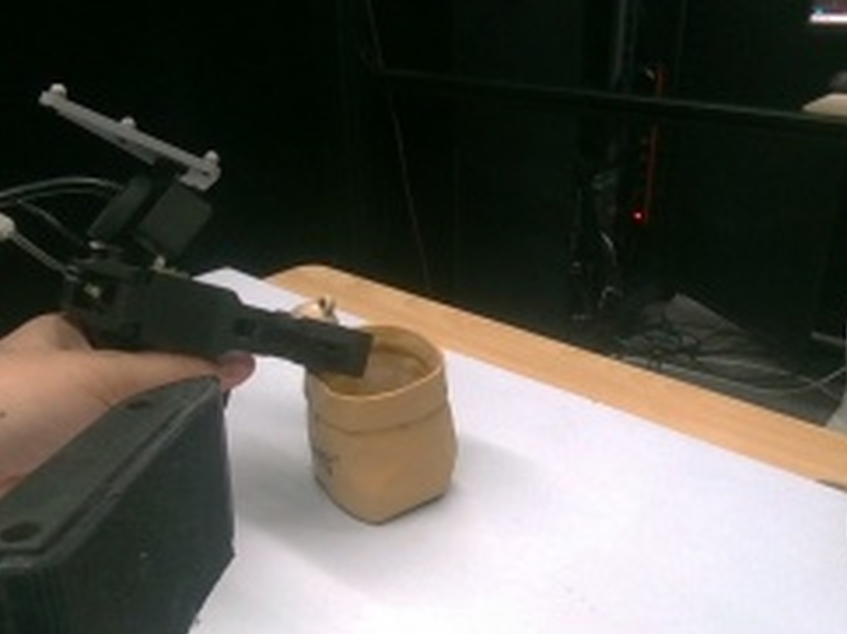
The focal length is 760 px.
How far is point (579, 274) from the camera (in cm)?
202.2
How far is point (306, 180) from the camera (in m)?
1.527
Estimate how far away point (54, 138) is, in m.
1.082
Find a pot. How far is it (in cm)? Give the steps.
Position in the image: (376, 422)
Opposite edges: (368, 327), (392, 518)
Apparent size = √((392 − 368)² + (518 − 327)²) = 193 px
Physical size ≈ 9.7 cm
Depth = focal length × physical size / apparent size = 760 × 9.7 / 193 = 38.2 cm
